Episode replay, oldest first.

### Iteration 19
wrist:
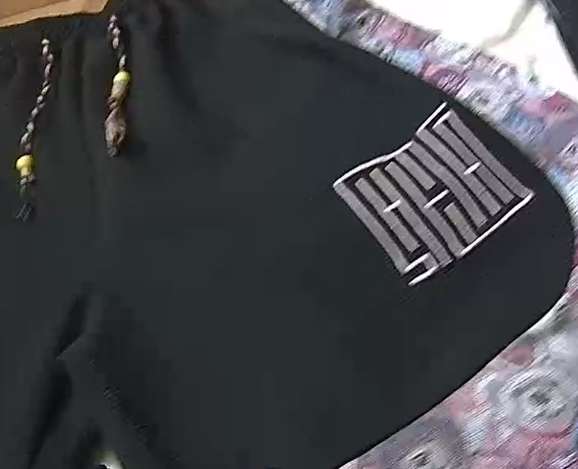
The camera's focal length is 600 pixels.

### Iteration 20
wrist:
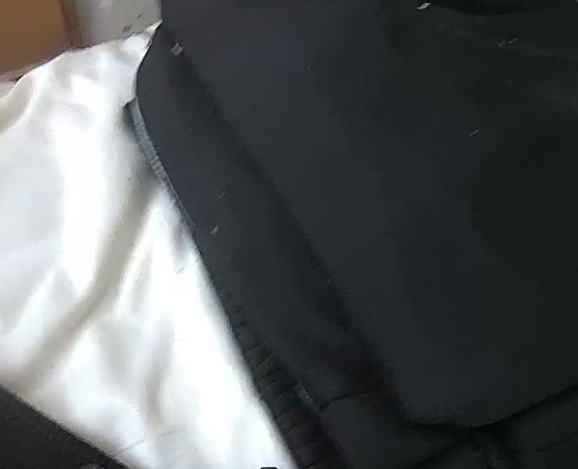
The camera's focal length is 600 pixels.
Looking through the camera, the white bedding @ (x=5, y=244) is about 20 centimeters away.
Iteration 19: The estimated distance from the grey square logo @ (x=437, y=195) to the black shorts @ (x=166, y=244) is 15 centimeters.
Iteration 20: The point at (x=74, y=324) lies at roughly 18 centimeters from the camera.
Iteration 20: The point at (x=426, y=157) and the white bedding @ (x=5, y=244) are 15 centimeters apart.
